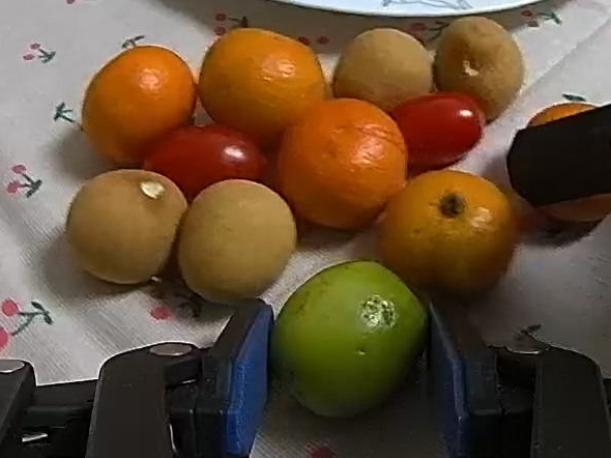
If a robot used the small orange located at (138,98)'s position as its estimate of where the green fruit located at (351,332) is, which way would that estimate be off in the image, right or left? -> left
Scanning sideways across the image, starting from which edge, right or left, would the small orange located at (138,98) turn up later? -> right
